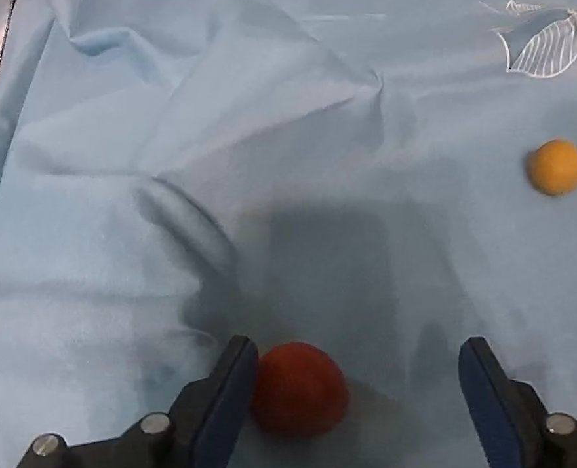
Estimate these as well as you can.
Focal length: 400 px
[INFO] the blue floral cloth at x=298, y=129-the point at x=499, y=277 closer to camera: The point at x=499, y=277
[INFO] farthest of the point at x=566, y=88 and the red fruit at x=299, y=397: The point at x=566, y=88
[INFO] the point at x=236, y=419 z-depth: 0.096 meters
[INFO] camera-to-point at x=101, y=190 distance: 0.155 meters
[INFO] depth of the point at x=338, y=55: 0.204 meters
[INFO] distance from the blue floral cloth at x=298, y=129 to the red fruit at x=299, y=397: 0.110 meters
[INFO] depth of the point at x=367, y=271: 0.156 meters
